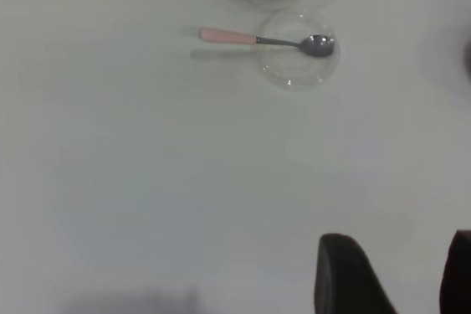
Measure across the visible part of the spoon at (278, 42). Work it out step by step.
Real size ≈ 13.7 cm
Edges: (201, 38), (334, 46)
Size in pixels = √((334 − 201)² + (46 − 38)²) = 133 px
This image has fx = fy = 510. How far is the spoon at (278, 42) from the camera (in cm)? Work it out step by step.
Depth = focal length × real size / size in pixels = 510 × 13.7 / 133 = 52.5 cm
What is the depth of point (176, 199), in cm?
47.6
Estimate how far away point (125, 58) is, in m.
0.51
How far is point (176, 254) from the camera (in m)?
0.46
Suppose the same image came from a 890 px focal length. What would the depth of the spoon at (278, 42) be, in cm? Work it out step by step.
Depth = focal length × real size / size in pixels = 890 × 13.7 / 133 = 91.7 cm
